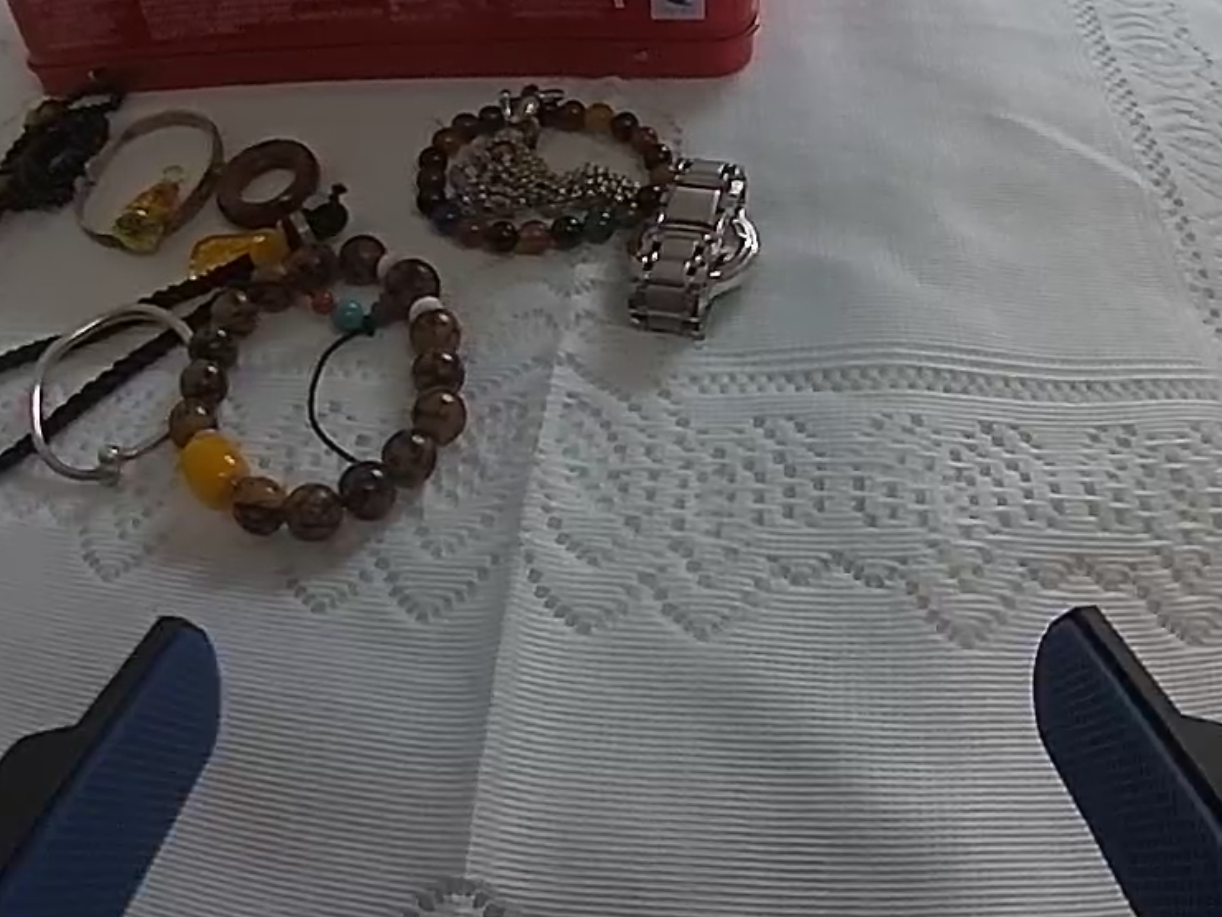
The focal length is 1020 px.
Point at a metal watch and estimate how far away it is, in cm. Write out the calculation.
Pixel: (694, 251)
Opposite edges: (648, 223), (744, 278)
Size in pixels = sqrt((744 - 648)^2 + (278 - 223)^2) = 111 px
Real size ≈ 2.5 cm
Depth = focal length * real size / size in pixels = 1020 * 2.5 / 111 = 23.0 cm
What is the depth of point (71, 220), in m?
0.265
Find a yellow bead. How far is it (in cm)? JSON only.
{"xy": [208, 468], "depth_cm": 19.7}
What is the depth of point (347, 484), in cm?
19.4
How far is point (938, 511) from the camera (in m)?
0.192
